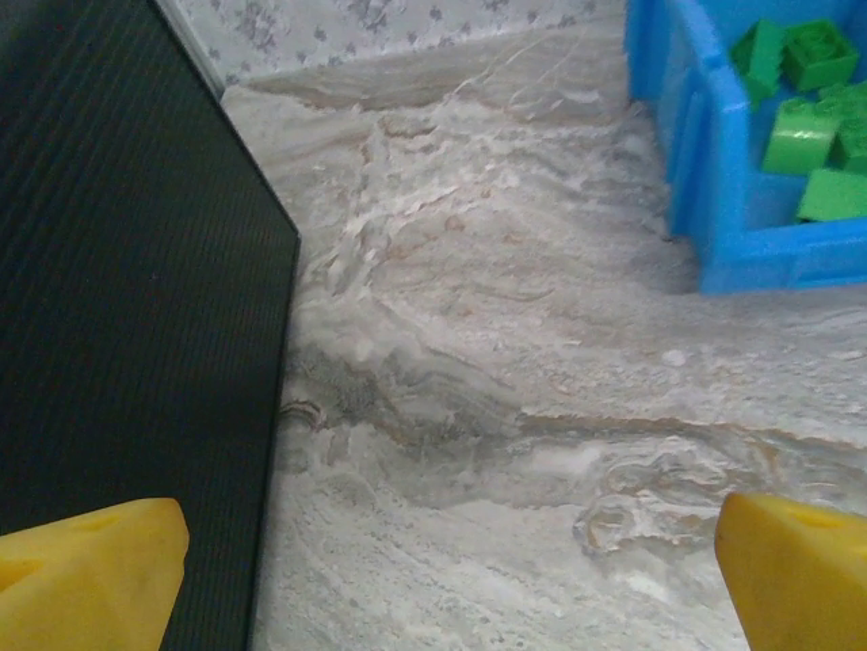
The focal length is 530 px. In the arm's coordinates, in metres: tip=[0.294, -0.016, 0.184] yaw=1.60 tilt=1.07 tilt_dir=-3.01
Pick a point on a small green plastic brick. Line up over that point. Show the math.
Small green plastic brick: pixel (820, 57)
Going straight down, the gripper lands at: (519, 629)
Gap right in the picture ≈ 0.223 m
Gap up in the picture ≈ 0.318 m
Picture right, in the arm's axes = (cos(yaw), sin(yaw)) = (cos(1.60), sin(1.60)) = (-0.029, 1.000)
Picture up, in the arm's axes = (-sin(yaw), cos(yaw)) = (-1.000, -0.029)
Move = gap right * picture right + gap up * picture up = 0.223 * (-0.029, 1.000) + 0.318 * (-1.000, -0.029) = (-0.324, 0.214) m
Target = tip + move = (0.294, -0.016) + (-0.324, 0.214) = (-0.030, 0.198) m
Distance to move = sqrt((-0.324)^2 + 0.214^2) = 0.388 m
Lined up before the move (within 0.02 m)? 0.388 >= 0.02, so no
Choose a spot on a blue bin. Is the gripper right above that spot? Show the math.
Blue bin: pixel (736, 210)
Going straight down, the gripper lands at: (519, 629)
Gap right in the picture ≈ 0.114 m
Gap up in the picture ≈ 0.154 m
Picture right, in the arm's axes = (cos(yaw), sin(yaw)) = (cos(1.60), sin(1.60)) = (-0.029, 1.000)
Picture up, in the arm's axes = (-sin(yaw), cos(yaw)) = (-1.000, -0.029)
Move = gap right * picture right + gap up * picture up = 0.114 * (-0.029, 1.000) + 0.154 * (-1.000, -0.029) = (-0.157, 0.110) m
Target = tip + move = (0.294, -0.016) + (-0.157, 0.110) = (0.137, 0.094) m
Distance to move = sqrt((-0.157)^2 + 0.110^2) = 0.192 m
Lined up (within 0.02 m)? 0.192 >= 0.02, so no
